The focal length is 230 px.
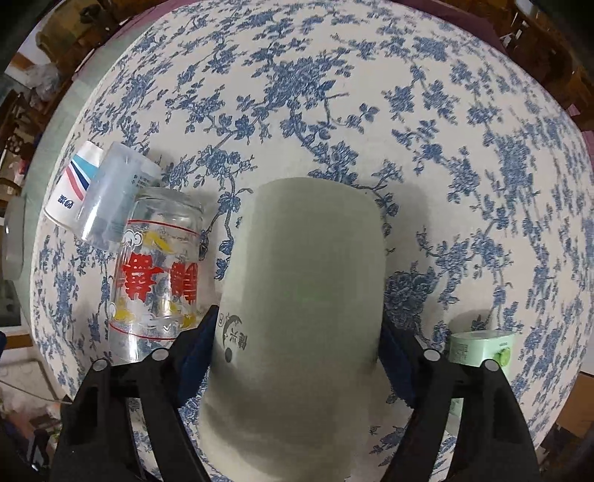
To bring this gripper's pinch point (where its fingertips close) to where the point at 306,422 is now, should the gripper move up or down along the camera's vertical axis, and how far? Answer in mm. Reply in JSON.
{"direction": "down", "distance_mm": 27}

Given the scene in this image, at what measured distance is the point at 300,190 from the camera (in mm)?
92

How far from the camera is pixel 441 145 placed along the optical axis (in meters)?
0.148

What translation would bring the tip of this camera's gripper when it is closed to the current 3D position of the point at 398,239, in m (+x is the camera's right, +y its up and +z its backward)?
(0.069, 0.043, -0.016)

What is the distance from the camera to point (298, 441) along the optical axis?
0.063m

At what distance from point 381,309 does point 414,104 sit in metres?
0.180

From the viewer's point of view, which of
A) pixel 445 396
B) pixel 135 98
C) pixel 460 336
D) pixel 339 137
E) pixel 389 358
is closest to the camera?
pixel 445 396

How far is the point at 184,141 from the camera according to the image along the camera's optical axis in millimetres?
174

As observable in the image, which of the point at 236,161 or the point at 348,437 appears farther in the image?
the point at 236,161

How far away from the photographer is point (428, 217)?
0.144m

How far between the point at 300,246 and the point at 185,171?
0.470 feet

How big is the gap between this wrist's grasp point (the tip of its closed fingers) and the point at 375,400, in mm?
96

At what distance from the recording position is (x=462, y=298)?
13.5 cm

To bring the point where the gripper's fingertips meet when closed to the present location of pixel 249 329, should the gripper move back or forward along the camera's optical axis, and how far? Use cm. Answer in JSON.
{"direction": "back", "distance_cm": 4.9}

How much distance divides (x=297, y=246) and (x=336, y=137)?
11.5cm

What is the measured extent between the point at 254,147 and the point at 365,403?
0.180 metres

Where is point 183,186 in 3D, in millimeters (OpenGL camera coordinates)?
(-93, 53, -169)

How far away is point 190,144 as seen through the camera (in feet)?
0.566

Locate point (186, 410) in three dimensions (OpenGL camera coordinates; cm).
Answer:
(-9.8, -14.5, -15.0)

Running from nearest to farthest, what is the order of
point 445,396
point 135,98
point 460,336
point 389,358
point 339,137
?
point 445,396, point 389,358, point 460,336, point 339,137, point 135,98

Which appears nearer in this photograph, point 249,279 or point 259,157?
point 249,279

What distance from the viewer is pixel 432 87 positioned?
0.153 meters

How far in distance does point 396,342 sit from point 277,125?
170 mm

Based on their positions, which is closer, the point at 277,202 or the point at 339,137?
the point at 277,202

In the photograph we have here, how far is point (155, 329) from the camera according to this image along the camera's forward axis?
104 mm

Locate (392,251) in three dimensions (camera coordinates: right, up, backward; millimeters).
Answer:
(65, -1, -146)

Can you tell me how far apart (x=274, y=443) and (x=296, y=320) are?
0.167 ft
